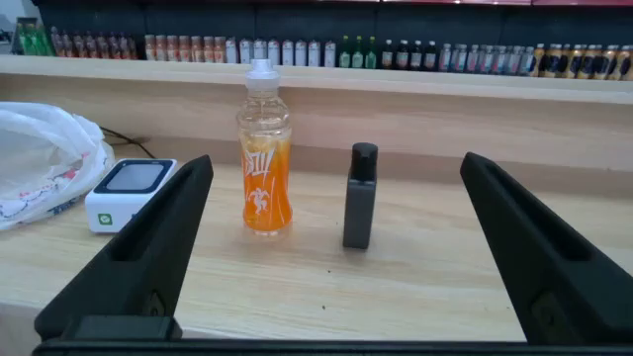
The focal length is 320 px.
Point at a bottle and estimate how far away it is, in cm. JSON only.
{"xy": [262, 115], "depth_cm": 36.2}
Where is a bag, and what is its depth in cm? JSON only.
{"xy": [57, 156], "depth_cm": 64.1}
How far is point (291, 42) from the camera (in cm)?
213.7
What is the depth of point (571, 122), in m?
0.627
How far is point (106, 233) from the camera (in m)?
0.460
